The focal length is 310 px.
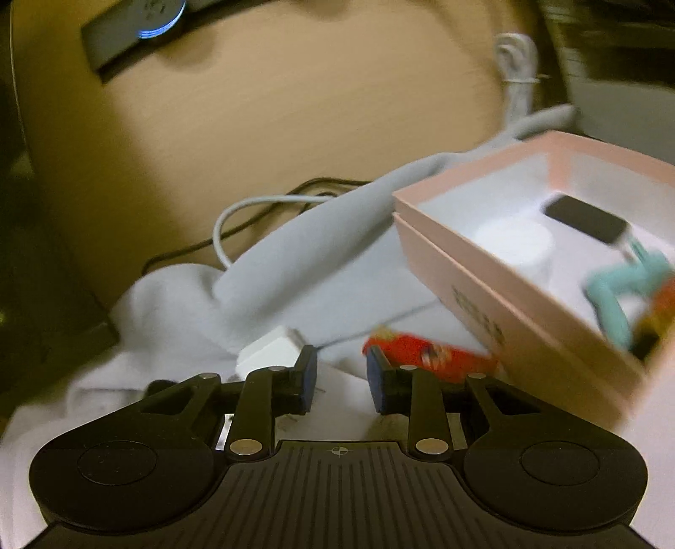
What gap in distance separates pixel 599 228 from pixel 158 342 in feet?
1.155

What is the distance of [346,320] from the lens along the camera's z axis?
0.223 m

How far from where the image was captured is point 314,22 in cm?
24.4

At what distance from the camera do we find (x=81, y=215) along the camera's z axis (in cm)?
25.0

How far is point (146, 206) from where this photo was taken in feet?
0.899

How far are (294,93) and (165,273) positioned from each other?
210 millimetres

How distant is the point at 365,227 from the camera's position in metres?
0.265

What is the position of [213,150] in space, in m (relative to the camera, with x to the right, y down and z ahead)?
(-0.123, -0.130, 0.276)

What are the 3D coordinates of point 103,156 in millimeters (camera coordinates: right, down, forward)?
(-239, -128, 238)

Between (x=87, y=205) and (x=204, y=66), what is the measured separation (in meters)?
0.187

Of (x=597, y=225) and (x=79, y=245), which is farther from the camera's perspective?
(x=79, y=245)

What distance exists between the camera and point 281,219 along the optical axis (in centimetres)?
32.0

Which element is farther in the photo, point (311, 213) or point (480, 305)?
point (311, 213)

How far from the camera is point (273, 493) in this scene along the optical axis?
49 millimetres

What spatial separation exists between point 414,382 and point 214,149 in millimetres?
284

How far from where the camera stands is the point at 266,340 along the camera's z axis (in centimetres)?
20.0

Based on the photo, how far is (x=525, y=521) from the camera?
0.118 feet

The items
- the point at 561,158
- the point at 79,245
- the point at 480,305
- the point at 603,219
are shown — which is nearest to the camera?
the point at 480,305

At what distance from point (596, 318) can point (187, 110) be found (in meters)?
0.372

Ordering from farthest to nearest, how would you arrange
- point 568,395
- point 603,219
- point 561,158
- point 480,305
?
point 561,158
point 603,219
point 480,305
point 568,395

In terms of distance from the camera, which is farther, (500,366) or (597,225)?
(597,225)

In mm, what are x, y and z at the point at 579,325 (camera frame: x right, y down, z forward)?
(81, 15, 84)

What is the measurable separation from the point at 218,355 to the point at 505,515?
0.657 ft
